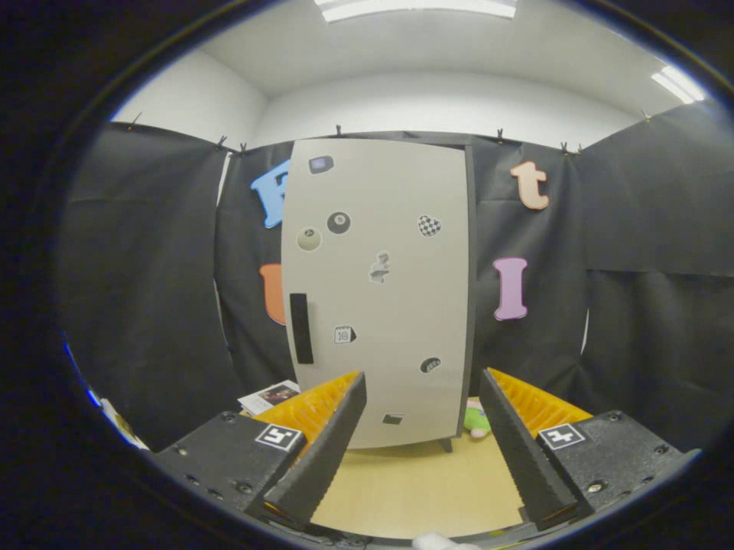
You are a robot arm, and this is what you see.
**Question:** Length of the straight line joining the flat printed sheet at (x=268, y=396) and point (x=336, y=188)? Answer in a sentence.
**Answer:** From the flat printed sheet at (x=268, y=396) to point (x=336, y=188) it is 79.2 centimetres.

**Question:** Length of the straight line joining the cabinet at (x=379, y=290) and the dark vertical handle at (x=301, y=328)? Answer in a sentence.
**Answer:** From the cabinet at (x=379, y=290) to the dark vertical handle at (x=301, y=328) it is 15.9 centimetres.

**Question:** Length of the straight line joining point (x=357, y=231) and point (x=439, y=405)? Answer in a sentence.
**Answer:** From point (x=357, y=231) to point (x=439, y=405) it is 45.0 centimetres.

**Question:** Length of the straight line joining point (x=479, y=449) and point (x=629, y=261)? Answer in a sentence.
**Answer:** From point (x=479, y=449) to point (x=629, y=261) it is 99.7 centimetres.

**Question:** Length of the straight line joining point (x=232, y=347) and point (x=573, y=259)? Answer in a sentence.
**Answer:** From point (x=232, y=347) to point (x=573, y=259) it is 175.0 centimetres.

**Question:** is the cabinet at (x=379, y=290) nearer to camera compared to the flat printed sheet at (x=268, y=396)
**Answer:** yes

